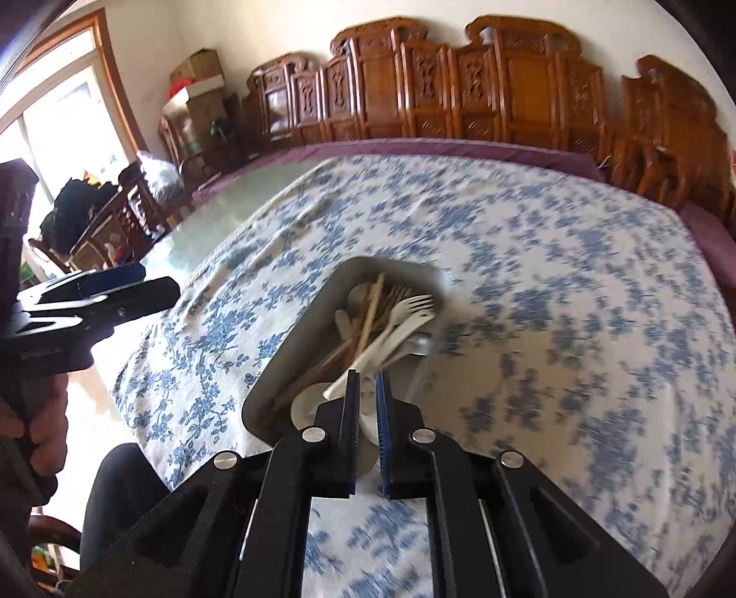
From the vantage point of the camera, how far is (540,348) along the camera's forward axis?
241 millimetres

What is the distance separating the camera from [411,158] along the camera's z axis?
24.84 inches

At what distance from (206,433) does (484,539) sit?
29.7cm

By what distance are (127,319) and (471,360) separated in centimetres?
26.7

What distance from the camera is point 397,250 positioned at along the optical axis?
38.3 cm

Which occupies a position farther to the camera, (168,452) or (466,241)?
(466,241)

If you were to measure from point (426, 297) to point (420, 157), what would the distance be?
0.509m

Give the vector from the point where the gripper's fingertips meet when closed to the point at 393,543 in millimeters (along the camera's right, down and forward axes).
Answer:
(19, 137, 29)

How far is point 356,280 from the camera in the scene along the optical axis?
319mm

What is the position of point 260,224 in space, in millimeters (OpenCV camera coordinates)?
(-219, -178, 539)

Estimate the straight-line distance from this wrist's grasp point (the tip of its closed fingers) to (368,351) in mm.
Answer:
117

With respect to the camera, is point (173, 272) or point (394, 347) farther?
point (173, 272)

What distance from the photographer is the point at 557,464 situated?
166 mm

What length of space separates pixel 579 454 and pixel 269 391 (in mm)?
275

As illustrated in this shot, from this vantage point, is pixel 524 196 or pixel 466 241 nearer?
pixel 466 241

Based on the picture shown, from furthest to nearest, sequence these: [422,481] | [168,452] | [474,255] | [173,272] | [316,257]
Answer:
[173,272], [316,257], [474,255], [168,452], [422,481]

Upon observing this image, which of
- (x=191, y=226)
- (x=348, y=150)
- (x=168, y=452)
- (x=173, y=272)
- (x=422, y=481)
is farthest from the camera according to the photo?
(x=348, y=150)

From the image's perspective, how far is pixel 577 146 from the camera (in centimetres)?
79.1

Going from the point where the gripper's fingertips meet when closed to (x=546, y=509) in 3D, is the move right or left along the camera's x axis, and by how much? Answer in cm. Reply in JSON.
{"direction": "right", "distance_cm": 4.5}

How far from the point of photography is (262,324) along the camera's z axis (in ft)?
1.117

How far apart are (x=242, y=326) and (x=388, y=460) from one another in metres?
0.323

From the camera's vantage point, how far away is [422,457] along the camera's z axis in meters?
0.073

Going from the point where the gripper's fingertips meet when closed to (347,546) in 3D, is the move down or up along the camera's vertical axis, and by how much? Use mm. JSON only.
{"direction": "down", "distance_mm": 144}

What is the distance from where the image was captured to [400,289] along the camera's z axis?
1.004 feet

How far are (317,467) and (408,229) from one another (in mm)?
386

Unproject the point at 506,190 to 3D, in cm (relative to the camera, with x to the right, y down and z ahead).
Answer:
(26.4, -22.7, 45.4)

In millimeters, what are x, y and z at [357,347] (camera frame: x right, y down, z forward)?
(-8, 35, 263)
